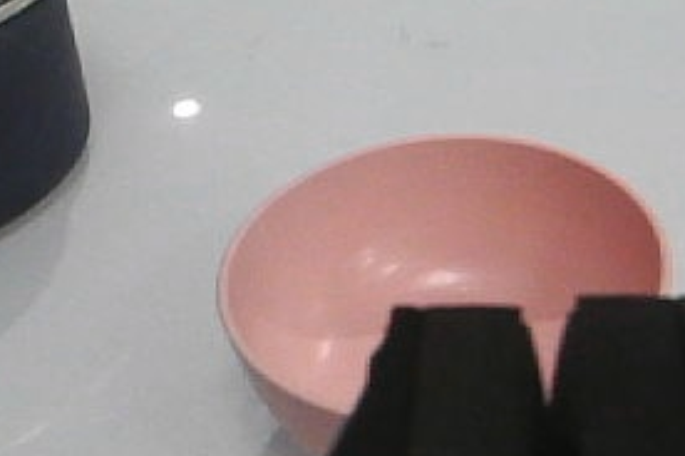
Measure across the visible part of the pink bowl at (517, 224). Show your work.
True size ≈ 13.2 cm
Edges: (231, 337), (640, 208)
Apparent size = √((640 - 231)² + (337 - 208)²) = 429 px
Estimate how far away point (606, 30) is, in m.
0.62
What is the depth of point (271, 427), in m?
0.39
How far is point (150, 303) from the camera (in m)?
0.44
